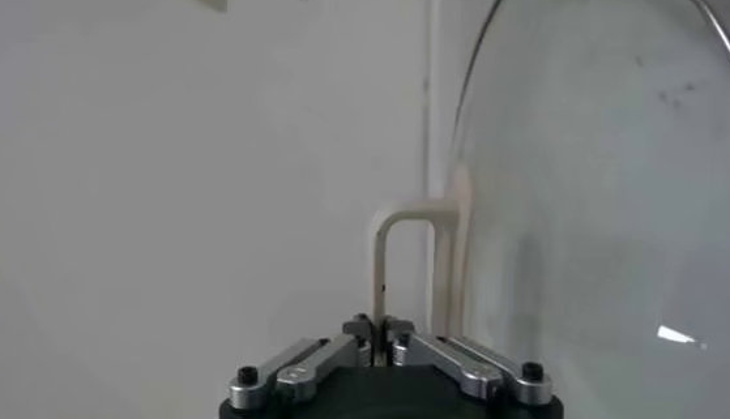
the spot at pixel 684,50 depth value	5in
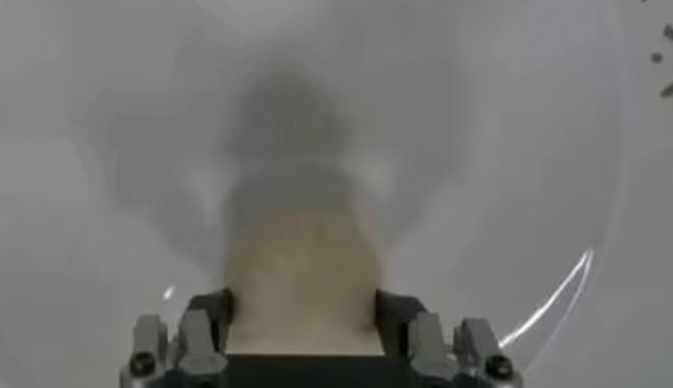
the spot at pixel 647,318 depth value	12in
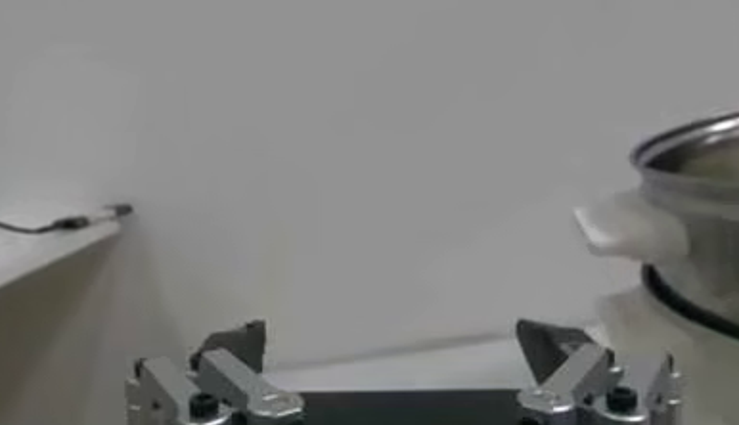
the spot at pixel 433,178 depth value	26in
